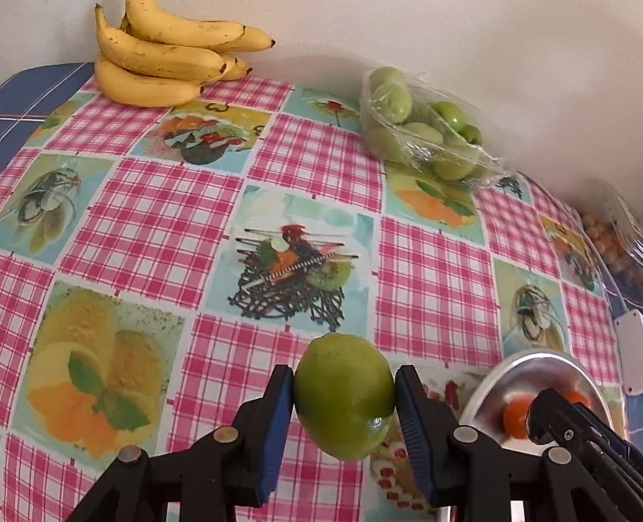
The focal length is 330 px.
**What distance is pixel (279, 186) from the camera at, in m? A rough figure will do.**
0.27 meters

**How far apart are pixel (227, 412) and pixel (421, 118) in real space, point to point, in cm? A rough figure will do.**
33 centimeters

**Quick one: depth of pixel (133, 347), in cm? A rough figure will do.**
18 centimeters

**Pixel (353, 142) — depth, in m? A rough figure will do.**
0.35 meters

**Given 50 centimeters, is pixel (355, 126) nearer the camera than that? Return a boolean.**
True

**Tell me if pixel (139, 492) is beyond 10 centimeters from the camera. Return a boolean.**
False

